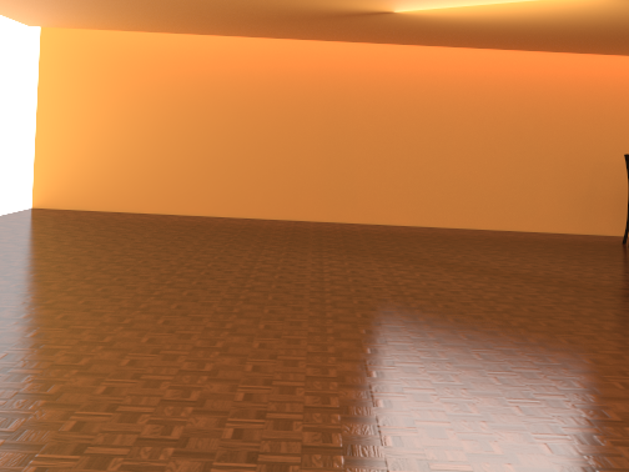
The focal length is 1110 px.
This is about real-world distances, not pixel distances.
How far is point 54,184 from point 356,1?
4.60m

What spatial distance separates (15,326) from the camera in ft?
14.4

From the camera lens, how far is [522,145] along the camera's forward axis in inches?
421

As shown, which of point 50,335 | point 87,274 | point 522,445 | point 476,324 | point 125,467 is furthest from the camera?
point 87,274

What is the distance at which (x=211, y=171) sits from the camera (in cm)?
1072

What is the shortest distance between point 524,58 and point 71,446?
8546mm

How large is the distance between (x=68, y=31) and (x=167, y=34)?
965mm

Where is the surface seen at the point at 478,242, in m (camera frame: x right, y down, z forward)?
(1.37, 0.05, 9.24)

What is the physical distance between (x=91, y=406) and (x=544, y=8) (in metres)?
4.83

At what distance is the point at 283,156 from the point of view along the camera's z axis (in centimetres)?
1070

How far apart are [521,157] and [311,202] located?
2081 mm

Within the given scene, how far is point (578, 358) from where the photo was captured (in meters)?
4.26

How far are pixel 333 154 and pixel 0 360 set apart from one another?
7154 millimetres

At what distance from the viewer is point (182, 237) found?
332 inches

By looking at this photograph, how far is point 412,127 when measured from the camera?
10.7m

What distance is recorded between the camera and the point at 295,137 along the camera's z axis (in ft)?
35.0

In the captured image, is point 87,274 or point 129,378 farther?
point 87,274

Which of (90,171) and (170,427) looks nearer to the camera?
(170,427)

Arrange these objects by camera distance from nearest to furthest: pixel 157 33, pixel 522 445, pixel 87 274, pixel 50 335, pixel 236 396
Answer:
1. pixel 522 445
2. pixel 236 396
3. pixel 50 335
4. pixel 87 274
5. pixel 157 33

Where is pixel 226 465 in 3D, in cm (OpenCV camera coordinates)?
(-21, 54, 270)

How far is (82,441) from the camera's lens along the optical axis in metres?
2.84

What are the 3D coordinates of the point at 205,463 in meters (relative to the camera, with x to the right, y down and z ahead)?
(-0.26, 0.54, 2.70)

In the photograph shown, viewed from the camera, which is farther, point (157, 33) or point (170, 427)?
point (157, 33)
